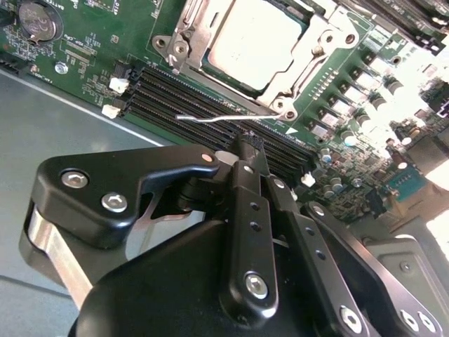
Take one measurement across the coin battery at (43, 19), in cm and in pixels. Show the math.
Actual size ≈ 2.4 cm
Edge pixels: (19, 26), (59, 16)
Size in pixels = √((59 - 19)² + (26 - 16)²) = 41 px
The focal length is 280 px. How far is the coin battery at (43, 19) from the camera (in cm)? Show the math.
Depth = focal length × actual size / size in pixels = 280 × 2.4 / 41 = 16.4 cm
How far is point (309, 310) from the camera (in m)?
0.070
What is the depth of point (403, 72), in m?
0.165
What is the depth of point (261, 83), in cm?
16.7
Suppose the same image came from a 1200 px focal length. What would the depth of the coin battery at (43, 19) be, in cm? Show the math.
Depth = focal length × actual size / size in pixels = 1200 × 2.4 / 41 = 70.2 cm
